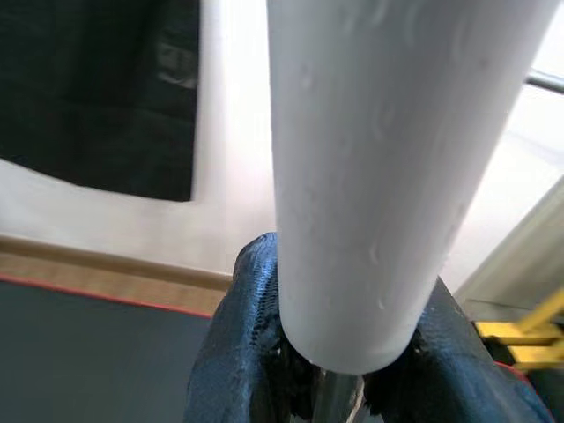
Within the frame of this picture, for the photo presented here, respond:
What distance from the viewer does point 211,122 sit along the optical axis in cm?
65.1

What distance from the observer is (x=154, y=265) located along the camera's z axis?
93.7cm

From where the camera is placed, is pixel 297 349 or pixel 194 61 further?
pixel 194 61

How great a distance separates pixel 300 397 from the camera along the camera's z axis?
64mm

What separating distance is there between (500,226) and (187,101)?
2.295 feet

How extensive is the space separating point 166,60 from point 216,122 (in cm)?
13.8

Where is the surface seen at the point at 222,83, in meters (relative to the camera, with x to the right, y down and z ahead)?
(-0.100, -0.207, 0.601)

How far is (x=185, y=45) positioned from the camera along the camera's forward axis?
0.531m

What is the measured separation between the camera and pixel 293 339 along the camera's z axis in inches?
2.43

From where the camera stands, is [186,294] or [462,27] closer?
[462,27]

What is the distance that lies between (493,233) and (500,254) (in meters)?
0.069

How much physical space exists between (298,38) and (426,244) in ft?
0.114

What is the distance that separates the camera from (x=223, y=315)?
6.6cm

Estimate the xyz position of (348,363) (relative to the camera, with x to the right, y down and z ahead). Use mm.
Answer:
(11, 26, 60)

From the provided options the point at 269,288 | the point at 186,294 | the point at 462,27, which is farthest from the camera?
the point at 186,294

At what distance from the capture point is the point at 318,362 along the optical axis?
0.200ft

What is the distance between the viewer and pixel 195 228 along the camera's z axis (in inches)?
33.05

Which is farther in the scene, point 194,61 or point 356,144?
point 194,61

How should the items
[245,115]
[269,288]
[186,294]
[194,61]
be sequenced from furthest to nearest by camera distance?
[186,294]
[245,115]
[194,61]
[269,288]

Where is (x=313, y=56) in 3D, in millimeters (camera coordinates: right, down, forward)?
(4, -19, 46)

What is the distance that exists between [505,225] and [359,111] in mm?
883

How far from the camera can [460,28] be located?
42 millimetres
